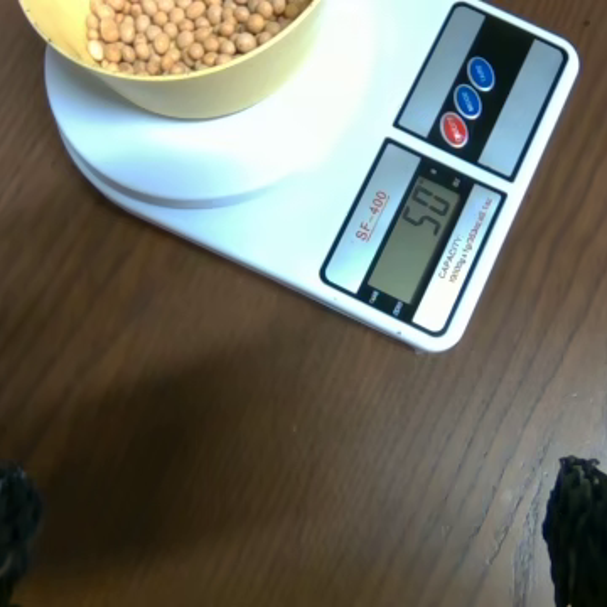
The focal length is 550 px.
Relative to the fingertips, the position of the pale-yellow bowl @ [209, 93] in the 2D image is higher.
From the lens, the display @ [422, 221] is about 9 inches away.
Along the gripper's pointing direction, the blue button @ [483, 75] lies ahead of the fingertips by 7 inches.
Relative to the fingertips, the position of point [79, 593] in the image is lower.
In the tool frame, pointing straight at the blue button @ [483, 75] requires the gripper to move up.
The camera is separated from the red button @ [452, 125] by 9 inches.
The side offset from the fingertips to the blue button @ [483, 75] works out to 3 inches right.
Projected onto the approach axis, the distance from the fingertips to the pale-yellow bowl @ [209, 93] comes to 5 inches.
